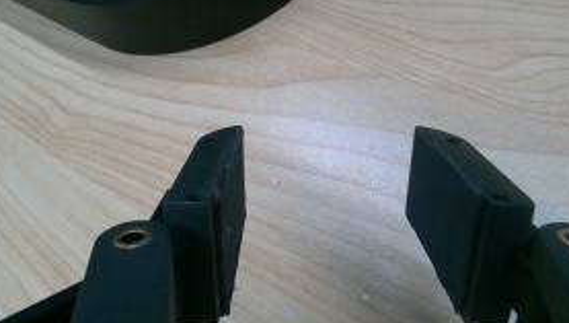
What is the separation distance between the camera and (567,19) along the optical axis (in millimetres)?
152

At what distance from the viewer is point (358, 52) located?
0.559ft

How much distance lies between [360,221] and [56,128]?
140 millimetres

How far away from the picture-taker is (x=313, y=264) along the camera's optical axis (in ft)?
0.439

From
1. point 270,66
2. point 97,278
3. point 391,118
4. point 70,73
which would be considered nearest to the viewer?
point 97,278

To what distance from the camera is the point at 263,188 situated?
152 mm

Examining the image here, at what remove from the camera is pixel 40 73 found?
0.720ft

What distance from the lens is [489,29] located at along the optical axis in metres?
0.159

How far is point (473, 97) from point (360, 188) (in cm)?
4.9

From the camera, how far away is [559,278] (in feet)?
0.199

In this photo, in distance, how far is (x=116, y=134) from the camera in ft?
0.602

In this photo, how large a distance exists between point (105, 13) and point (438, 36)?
0.437 feet

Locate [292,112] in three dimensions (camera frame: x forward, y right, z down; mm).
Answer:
(164, 3, -18)

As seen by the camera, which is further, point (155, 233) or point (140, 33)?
point (140, 33)

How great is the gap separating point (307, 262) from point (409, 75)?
76 millimetres

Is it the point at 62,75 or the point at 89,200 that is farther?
the point at 62,75

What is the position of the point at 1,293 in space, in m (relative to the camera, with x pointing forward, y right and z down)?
(0.159, -0.100, 0.046)

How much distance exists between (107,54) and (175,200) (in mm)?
164

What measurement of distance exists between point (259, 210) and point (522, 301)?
8.9cm

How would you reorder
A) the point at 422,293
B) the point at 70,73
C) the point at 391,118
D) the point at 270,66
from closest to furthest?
the point at 422,293 < the point at 391,118 < the point at 270,66 < the point at 70,73

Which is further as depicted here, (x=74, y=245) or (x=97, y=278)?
(x=74, y=245)

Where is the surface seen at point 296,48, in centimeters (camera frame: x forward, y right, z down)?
(18.1, 0.5, -4.6)

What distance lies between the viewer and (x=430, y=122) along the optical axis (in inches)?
5.79
